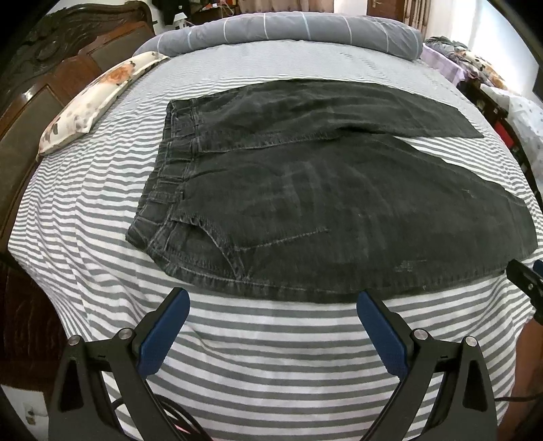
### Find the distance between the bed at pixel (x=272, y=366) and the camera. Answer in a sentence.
The camera sees the bed at pixel (x=272, y=366) at a depth of 0.172 metres.

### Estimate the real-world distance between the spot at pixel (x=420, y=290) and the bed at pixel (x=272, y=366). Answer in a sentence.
The distance separating the spot at pixel (x=420, y=290) and the bed at pixel (x=272, y=366) is roughly 0.186 metres.

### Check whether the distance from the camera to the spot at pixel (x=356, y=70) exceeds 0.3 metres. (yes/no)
yes

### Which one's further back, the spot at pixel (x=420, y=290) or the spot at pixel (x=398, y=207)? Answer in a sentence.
Of the pair the spot at pixel (x=420, y=290) and the spot at pixel (x=398, y=207), the one farther out is the spot at pixel (x=398, y=207).

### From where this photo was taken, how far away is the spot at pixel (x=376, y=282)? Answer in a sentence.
The camera is separated from the spot at pixel (x=376, y=282) by 0.200 metres.

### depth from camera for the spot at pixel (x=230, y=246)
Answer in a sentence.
From the lens, the spot at pixel (x=230, y=246) is about 0.213 metres away.

